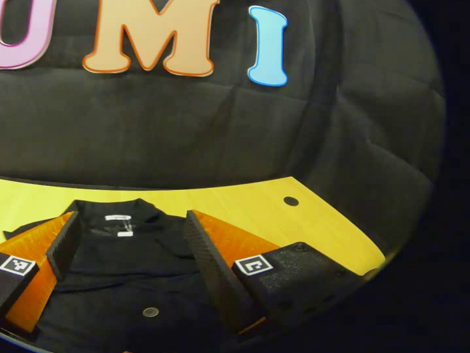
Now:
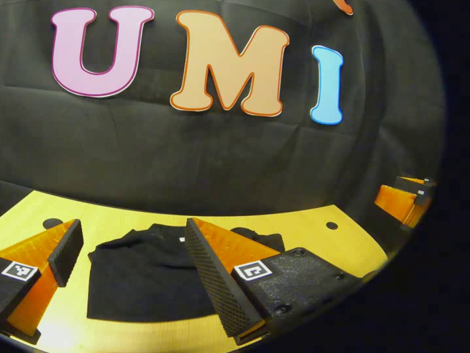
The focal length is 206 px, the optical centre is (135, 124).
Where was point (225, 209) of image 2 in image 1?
[160, 181]
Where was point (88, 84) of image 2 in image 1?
[6, 56]
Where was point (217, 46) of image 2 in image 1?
[133, 5]
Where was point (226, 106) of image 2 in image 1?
[146, 66]
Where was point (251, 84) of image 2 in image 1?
[174, 42]
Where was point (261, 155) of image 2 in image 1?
[193, 119]
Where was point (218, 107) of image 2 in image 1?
[138, 67]
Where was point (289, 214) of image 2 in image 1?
[237, 188]
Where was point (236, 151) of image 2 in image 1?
[163, 115]
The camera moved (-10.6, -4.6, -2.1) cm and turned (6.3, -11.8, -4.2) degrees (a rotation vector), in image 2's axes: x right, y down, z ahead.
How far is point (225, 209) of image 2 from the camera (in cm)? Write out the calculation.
In image 1: (160, 181)
Lens distortion: too large to triangulate
Depth by eye ≈ 55.4 cm
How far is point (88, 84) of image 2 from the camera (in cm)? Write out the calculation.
In image 1: (6, 56)
Lens distortion: too large to triangulate
Depth by eye ≈ 55.0 cm
